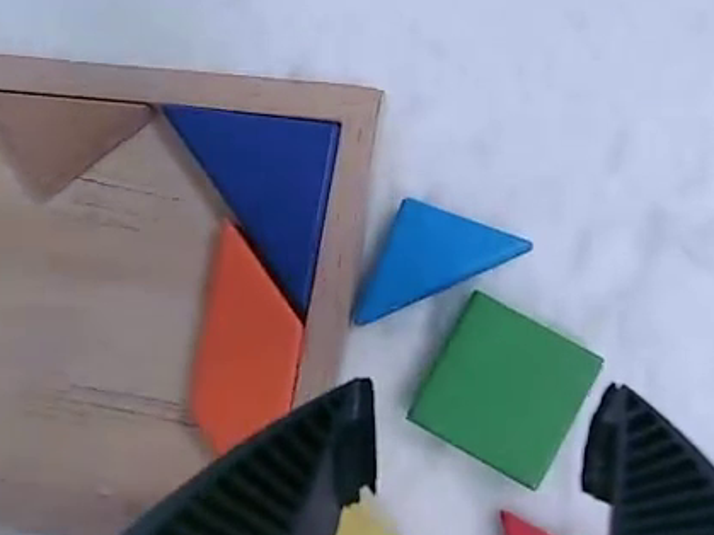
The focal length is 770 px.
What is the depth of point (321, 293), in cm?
19.0
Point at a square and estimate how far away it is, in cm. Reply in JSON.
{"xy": [508, 385], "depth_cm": 18.3}
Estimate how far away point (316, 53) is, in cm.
20.8
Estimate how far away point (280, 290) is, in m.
0.191
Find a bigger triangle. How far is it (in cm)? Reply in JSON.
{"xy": [263, 179], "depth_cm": 19.4}
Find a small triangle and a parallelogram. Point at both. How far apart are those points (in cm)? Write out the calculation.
Small triangle: at (431, 261), depth ≈ 18.9 cm
Parallelogram: at (247, 341), depth ≈ 19.0 cm
Offset across the image ≈ 5.0 cm
Depth offset = 19.0 - 18.9 = 0.1 cm
Distance = sqrt(offset across the image^2 + depth offset^2) = sqrt(5.0^2 + 0.1^2) = 5.0 cm
